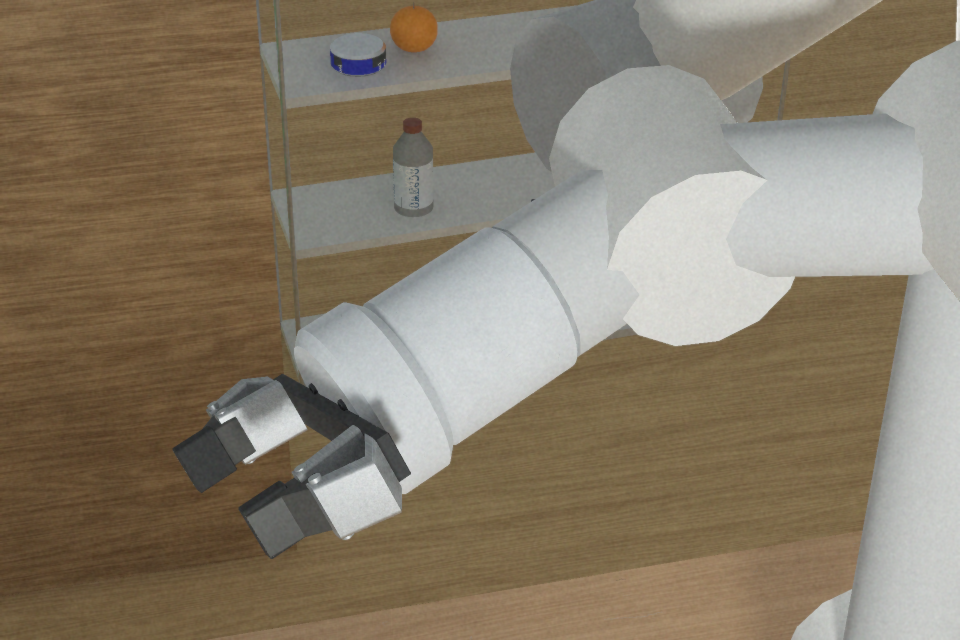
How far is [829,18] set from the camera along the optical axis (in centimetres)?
71.9

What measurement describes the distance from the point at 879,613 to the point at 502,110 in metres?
2.884

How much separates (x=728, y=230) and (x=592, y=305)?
2.29 inches

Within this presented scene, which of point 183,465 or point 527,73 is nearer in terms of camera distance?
point 183,465

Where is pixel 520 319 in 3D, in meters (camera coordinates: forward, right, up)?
(0.589, 0.015, 0.000)

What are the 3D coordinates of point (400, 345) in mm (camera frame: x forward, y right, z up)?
(576, -28, -9)

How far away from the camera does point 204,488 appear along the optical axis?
0.628 meters

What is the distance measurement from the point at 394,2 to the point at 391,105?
52.5 centimetres

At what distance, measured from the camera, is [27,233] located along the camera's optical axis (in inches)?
78.09

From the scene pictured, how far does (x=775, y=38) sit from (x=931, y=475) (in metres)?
0.215

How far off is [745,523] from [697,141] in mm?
1918

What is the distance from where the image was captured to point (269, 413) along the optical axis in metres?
0.635

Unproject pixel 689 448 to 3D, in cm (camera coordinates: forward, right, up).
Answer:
(259.9, 33.7, -20.7)

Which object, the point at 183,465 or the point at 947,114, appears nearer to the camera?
the point at 947,114

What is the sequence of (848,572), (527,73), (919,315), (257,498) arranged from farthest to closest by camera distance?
(848,572)
(527,73)
(919,315)
(257,498)

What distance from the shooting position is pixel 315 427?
621mm

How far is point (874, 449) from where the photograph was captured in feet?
8.538

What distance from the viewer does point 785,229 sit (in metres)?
0.594

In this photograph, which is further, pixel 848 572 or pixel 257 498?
pixel 848 572

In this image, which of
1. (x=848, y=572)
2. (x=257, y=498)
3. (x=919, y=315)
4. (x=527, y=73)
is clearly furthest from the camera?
(x=848, y=572)

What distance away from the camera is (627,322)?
619 mm

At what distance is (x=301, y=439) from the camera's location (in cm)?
260.6

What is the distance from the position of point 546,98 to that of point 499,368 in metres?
0.231
